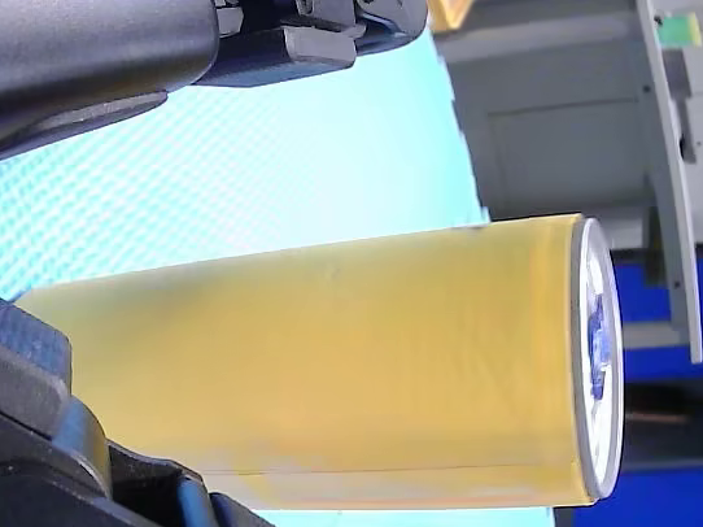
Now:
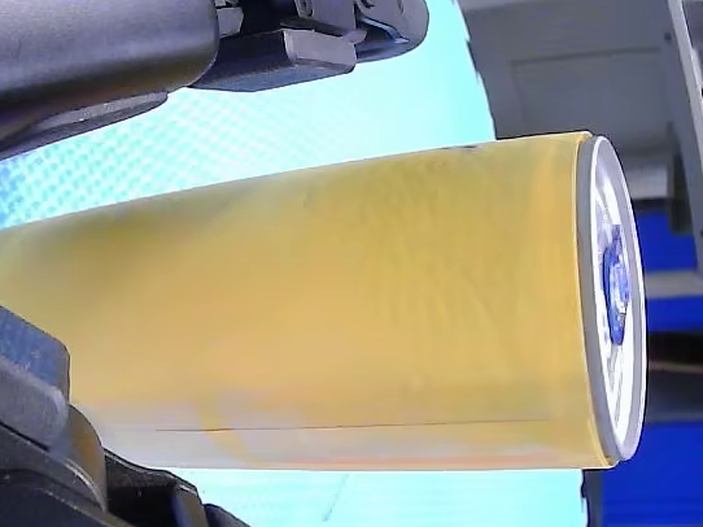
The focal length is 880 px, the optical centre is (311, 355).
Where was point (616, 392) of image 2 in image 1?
[596, 439]
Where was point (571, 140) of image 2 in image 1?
[565, 223]
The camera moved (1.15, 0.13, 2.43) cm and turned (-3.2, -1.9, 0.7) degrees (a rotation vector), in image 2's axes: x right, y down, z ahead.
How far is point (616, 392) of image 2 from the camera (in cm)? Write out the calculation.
Same point in image 1: (596, 439)
Lens distortion: too large to triangulate
Depth by eye ≈ 15.0 cm
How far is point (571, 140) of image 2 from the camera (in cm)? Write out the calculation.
Same point in image 1: (565, 223)
Lens distortion: too large to triangulate
Depth by eye ≈ 14.9 cm
